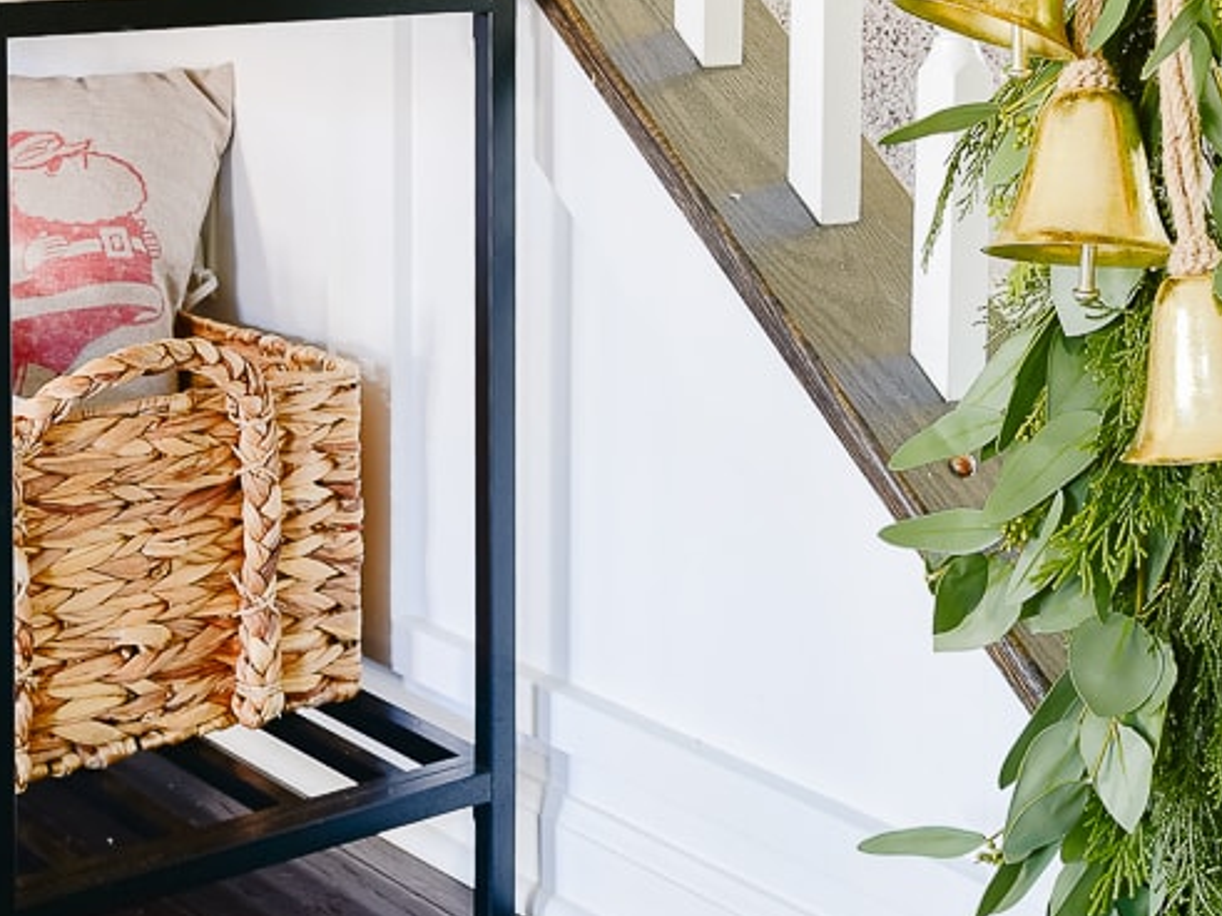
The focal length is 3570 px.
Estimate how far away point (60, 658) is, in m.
2.426
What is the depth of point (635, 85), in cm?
233.6
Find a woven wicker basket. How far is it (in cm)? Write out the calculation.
Position in the image: (180, 546)
Edge pixels: (80, 767), (277, 342)
Size in the image = √((277 - 80)² + (767 - 342)²) = 468 px
Real size ≈ 32.9 cm
Distance from the camera = focal length · real size / size in the image = 3570 · 32.9 / 468 = 251.0 cm
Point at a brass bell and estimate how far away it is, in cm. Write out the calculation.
Position in the image: (1083, 192)
Edge pixels: (1078, 302), (1091, 85)
Size in the image = √((1091 - 1078)² + (302 - 85)²) = 217 px
Real size ≈ 10.8 cm
Distance from the camera = focal length · real size / size in the image = 3570 · 10.8 / 217 = 177.7 cm
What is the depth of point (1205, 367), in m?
1.757
